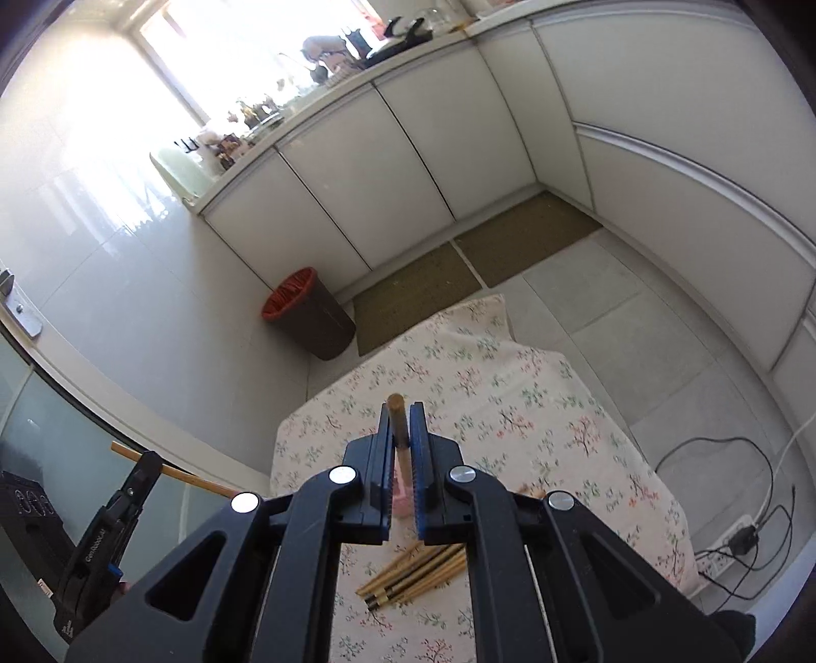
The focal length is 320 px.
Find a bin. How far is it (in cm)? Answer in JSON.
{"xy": [301, 307], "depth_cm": 100.9}
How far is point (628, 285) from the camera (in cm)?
71.1
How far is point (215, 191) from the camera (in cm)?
91.0
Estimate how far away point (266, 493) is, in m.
0.588
